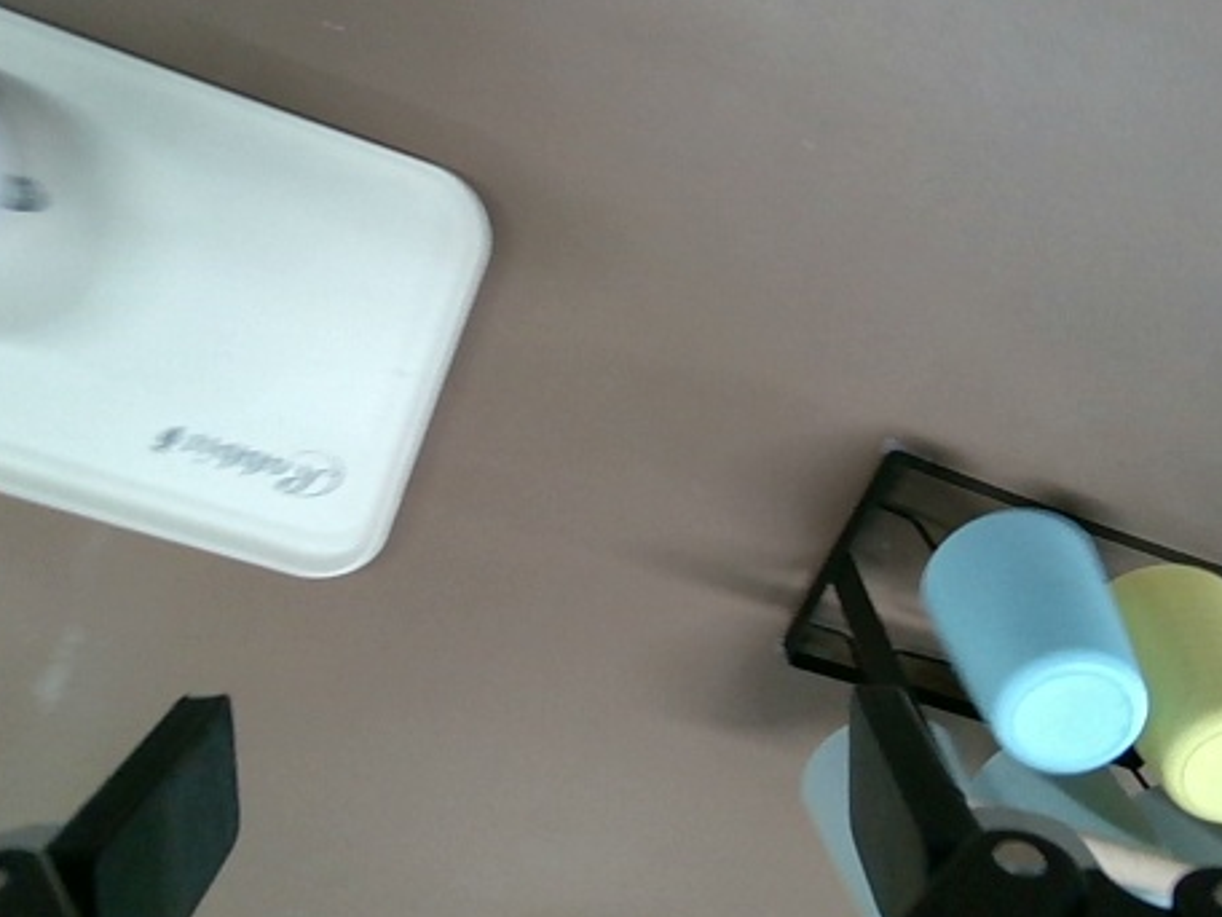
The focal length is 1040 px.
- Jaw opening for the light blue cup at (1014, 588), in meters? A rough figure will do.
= 0.07
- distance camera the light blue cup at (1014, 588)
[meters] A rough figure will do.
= 0.41
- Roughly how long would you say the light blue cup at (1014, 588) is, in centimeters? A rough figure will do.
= 10
